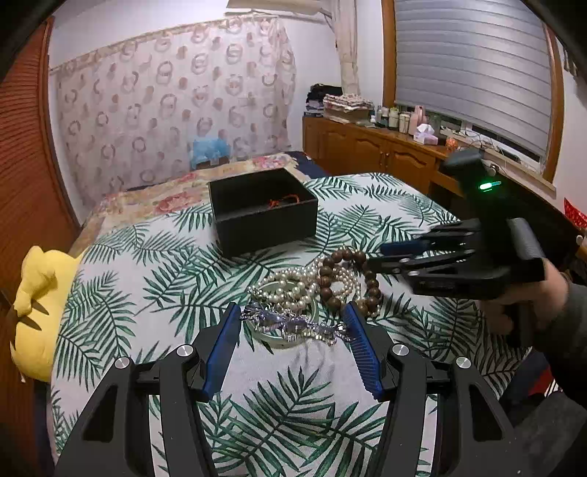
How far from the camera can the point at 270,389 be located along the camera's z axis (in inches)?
6.18

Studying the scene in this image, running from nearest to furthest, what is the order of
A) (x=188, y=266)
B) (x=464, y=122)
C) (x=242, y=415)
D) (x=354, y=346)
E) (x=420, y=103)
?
(x=354, y=346)
(x=242, y=415)
(x=188, y=266)
(x=464, y=122)
(x=420, y=103)

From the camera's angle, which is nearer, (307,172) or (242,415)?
(242,415)

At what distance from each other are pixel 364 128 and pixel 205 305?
166.6 centimetres

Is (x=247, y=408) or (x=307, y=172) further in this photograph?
(x=307, y=172)

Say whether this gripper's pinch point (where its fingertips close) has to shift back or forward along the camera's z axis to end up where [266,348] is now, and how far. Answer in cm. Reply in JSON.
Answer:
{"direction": "forward", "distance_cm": 5.5}

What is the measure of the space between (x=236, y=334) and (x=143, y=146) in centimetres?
214.5

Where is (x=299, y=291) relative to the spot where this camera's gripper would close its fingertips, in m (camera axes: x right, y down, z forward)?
(0.006, 0.006, 0.089)

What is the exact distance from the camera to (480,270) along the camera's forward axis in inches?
4.69

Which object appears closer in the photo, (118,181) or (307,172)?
(307,172)

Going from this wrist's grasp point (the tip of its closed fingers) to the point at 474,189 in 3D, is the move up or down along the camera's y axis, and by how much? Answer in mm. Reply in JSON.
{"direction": "up", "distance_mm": 76}

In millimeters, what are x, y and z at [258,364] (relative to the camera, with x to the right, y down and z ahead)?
(-30, 98, 174)

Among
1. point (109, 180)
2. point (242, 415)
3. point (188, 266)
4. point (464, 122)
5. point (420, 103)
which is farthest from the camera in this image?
point (109, 180)

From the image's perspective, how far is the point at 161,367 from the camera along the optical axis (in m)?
0.061

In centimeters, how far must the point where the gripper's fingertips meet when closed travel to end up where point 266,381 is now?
8.2

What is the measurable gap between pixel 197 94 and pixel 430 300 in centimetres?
217.4

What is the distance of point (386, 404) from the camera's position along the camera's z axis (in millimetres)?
141

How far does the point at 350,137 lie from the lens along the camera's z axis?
62.74 inches

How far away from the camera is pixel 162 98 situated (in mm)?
1372

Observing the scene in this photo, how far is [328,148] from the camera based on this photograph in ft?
6.192

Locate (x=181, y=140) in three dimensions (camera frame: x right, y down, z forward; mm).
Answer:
(-1008, -990, 1689)

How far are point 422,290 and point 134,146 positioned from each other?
2.215 m

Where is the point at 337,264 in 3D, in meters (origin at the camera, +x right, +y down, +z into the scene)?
(0.053, 0.017, 0.266)

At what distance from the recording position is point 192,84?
1429mm

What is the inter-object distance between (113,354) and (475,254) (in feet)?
1.131

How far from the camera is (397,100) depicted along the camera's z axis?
59.28 inches

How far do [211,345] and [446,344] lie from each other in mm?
219
